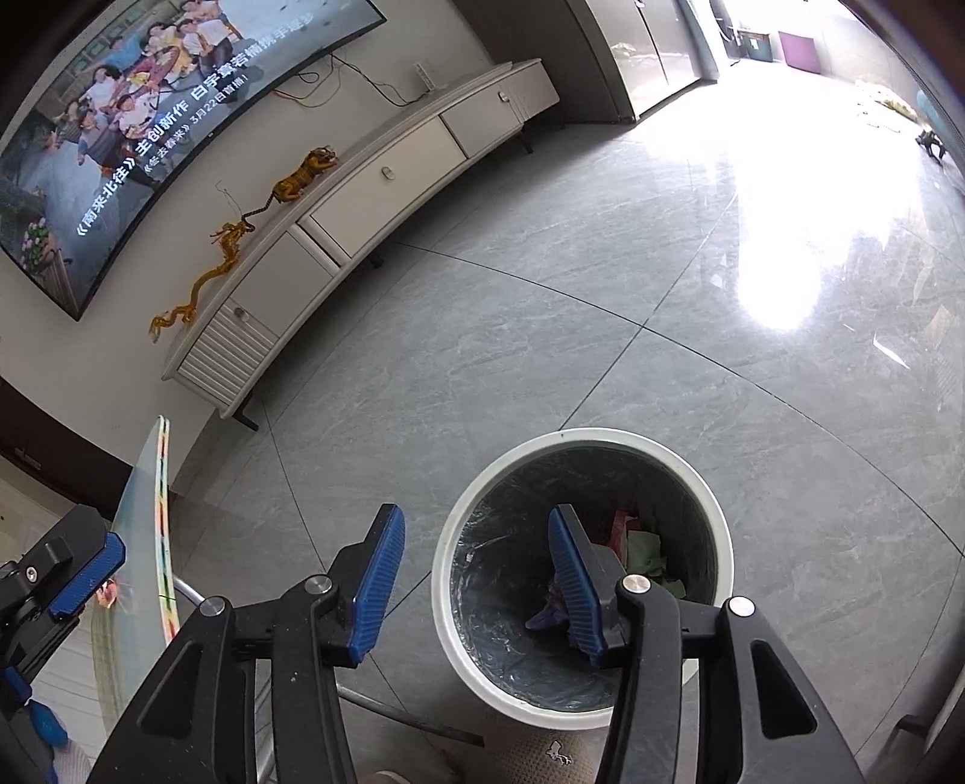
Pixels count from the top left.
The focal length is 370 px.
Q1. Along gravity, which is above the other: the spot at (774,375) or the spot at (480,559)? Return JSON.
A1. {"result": "spot at (480,559)"}

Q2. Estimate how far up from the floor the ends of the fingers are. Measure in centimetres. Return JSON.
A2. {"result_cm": 43.5}

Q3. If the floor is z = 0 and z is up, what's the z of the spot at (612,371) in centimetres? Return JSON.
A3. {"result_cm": 0.0}

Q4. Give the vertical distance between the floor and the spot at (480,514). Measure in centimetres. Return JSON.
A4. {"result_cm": 25.2}

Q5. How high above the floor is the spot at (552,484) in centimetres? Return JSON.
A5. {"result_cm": 21.8}

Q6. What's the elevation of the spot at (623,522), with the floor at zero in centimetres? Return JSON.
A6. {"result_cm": 10.3}

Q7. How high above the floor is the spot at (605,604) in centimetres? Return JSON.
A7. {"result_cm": 46.4}

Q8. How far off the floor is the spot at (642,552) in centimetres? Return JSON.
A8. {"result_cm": 10.5}

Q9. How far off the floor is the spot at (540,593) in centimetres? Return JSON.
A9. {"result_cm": 10.9}

